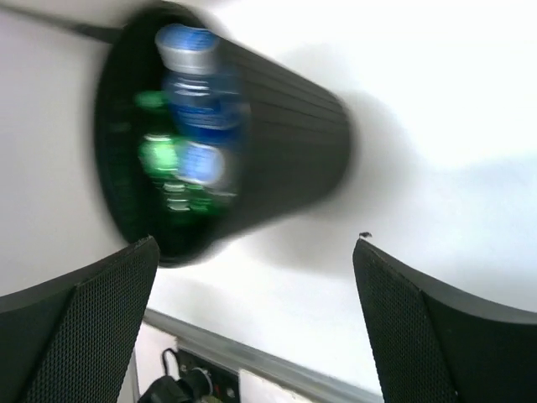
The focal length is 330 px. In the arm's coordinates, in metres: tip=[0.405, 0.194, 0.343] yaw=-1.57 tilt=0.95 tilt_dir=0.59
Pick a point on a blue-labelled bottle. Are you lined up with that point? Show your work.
Blue-labelled bottle: at (200, 88)
Where the gripper would land if lowered vertically: (428, 191)
Gap right in the picture ≈ -0.125 m
Gap up in the picture ≈ 0.094 m
Picture right, in the arm's axes = (cos(yaw), sin(yaw)) = (cos(-1.57), sin(-1.57)) = (0.001, -1.000)
Picture up, in the arm's axes = (-sin(yaw), cos(yaw)) = (1.000, 0.001)
Move = gap right * picture right + gap up * picture up = -0.125 * (0.001, -1.000) + 0.094 * (1.000, 0.001) = (0.094, 0.125) m
Target = tip + move = (0.405, 0.194) + (0.094, 0.125) = (0.499, 0.319) m
Length of the move = sqrt(0.094^2 + 0.125^2) = 0.156 m
Lined up (within 0.02 m)? 0.156 >= 0.02, so no
